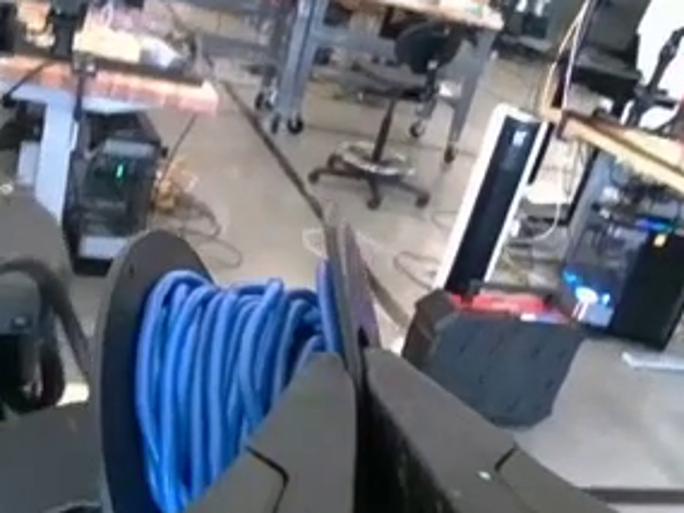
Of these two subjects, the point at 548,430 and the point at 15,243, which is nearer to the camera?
the point at 15,243

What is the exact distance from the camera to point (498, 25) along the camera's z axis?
4.715 metres

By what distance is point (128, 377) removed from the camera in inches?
4.95

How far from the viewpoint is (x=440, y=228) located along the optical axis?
4142 mm

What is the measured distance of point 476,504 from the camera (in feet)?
0.212

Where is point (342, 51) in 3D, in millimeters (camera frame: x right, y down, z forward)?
(-13, -1307, 4914)

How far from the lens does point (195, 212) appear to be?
11.538 ft

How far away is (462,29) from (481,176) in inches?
80.50

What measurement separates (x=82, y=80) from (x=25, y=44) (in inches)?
8.34

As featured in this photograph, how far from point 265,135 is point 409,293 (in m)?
2.030

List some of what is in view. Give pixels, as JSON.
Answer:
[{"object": "coiled blue cord", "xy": [214, 384]}]

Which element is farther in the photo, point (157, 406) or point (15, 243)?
point (15, 243)

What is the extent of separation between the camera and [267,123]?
17.089 ft

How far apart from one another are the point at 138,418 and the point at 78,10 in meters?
2.203

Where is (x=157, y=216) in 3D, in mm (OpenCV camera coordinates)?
(-825, -176, 3355)

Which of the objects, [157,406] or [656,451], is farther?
[656,451]

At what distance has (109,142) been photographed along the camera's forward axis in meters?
2.465

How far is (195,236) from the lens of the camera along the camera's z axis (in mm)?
3272
